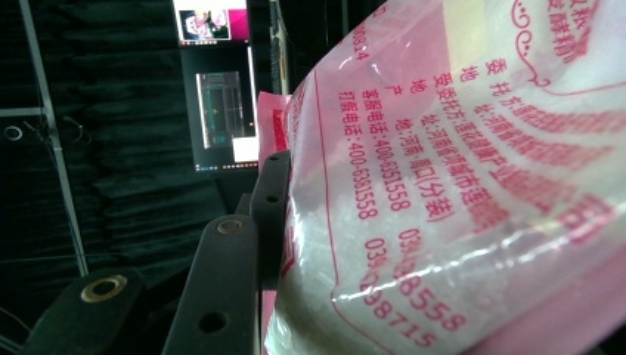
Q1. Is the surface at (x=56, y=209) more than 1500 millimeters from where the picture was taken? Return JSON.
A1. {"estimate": true}

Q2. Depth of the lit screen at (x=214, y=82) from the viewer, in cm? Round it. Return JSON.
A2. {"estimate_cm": 213}

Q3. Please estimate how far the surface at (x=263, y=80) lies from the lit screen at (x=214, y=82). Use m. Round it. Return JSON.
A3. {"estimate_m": 0.32}

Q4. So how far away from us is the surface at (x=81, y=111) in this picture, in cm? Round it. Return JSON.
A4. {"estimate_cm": 238}

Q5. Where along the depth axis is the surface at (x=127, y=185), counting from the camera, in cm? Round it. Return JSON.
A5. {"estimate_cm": 250}

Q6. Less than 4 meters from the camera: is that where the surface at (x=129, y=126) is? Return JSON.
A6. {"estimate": true}

